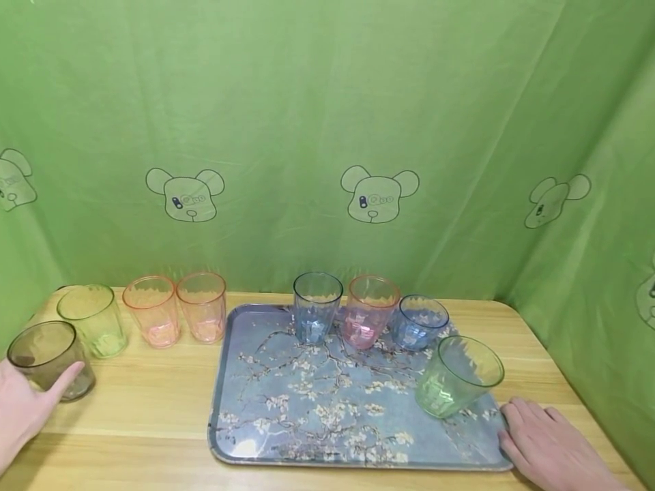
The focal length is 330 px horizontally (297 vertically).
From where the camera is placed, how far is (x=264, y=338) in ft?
2.03

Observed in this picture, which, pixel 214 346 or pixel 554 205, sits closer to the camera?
pixel 214 346

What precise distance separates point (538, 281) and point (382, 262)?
326mm

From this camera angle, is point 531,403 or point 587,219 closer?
point 531,403

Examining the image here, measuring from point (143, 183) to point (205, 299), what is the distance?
24.7 centimetres

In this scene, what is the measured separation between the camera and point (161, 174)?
48.5cm

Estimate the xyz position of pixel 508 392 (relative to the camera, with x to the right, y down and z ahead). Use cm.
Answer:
(30.2, 27.6, 61.6)

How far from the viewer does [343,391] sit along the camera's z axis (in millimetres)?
554

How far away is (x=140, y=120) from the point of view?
0.43 m

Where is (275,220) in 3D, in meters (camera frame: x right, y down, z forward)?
(-0.095, -0.049, 0.587)

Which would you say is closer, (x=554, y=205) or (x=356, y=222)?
(x=356, y=222)

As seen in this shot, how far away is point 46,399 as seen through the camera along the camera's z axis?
38.0 centimetres

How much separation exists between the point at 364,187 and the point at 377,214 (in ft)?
0.21

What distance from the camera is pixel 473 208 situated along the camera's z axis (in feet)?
1.98

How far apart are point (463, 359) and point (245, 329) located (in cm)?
39.0

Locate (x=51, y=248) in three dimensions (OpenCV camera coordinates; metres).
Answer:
(-0.533, 0.007, 0.567)

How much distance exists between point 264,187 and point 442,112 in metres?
0.28

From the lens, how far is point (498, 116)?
497mm

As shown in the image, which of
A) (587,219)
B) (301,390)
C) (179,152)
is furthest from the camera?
(587,219)

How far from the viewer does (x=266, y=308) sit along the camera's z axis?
26.58 inches

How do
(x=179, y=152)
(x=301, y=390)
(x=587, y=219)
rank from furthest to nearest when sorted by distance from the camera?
(x=587, y=219) → (x=301, y=390) → (x=179, y=152)

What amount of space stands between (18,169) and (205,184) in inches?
12.29

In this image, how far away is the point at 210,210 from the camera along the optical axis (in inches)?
21.40
